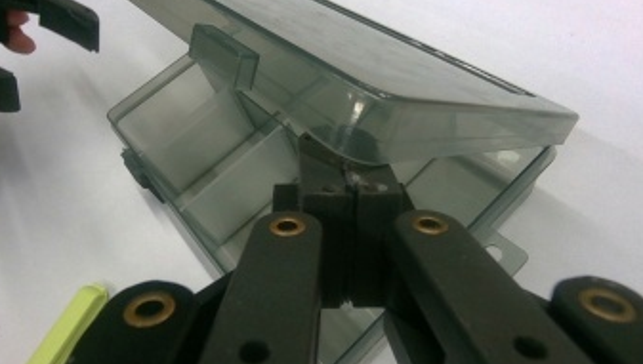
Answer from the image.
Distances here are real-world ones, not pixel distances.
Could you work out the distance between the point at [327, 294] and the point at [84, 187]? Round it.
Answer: They're about 24 cm apart.
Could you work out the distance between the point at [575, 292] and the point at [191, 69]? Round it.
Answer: They're about 24 cm apart.
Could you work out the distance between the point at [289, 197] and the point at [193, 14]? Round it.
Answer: They're about 6 cm apart.
